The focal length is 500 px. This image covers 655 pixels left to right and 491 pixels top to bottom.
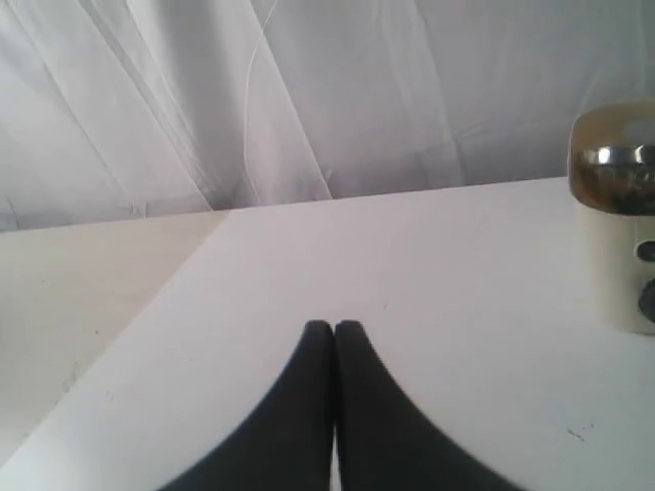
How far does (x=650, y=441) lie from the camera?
1.267 feet

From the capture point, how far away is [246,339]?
63.5 centimetres

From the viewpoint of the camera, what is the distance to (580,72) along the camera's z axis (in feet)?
2.35

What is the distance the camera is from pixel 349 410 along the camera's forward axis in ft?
0.26

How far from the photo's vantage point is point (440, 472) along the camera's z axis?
2.45 inches

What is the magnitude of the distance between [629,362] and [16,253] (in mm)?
1198

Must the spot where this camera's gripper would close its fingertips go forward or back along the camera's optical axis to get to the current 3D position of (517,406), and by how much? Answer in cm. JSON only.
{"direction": "forward", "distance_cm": 32.6}

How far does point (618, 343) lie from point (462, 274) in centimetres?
19.0

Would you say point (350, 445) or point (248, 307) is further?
point (248, 307)

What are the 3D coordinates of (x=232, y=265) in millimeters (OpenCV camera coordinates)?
(-150, 69, 815)

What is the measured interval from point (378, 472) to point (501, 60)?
0.77 meters

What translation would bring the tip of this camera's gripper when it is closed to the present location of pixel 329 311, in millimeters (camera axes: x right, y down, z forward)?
(3, 80, 517)

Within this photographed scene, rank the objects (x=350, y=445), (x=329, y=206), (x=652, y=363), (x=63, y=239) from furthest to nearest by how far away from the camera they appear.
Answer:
1. (x=63, y=239)
2. (x=329, y=206)
3. (x=652, y=363)
4. (x=350, y=445)

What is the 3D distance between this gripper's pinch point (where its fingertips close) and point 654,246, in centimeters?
39.0

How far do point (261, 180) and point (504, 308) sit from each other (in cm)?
57.8

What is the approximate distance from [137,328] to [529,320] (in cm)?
52.4

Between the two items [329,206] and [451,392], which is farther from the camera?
[329,206]

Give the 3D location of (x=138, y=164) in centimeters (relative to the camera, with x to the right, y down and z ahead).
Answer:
(-39.7, -12.5, 107.6)

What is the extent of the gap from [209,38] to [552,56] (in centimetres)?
54.3

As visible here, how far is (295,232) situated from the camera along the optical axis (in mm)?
854

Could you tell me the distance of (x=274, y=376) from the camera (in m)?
0.56

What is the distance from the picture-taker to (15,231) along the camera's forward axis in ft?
4.30

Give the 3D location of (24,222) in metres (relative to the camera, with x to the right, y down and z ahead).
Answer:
(-0.778, -0.001, 1.312)

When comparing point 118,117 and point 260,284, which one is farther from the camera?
point 118,117

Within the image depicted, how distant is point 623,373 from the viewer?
1.459 ft

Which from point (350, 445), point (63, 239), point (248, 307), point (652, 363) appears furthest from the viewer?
point (63, 239)

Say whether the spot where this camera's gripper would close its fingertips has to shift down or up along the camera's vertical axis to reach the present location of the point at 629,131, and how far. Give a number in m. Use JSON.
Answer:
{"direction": "up", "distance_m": 0.122}
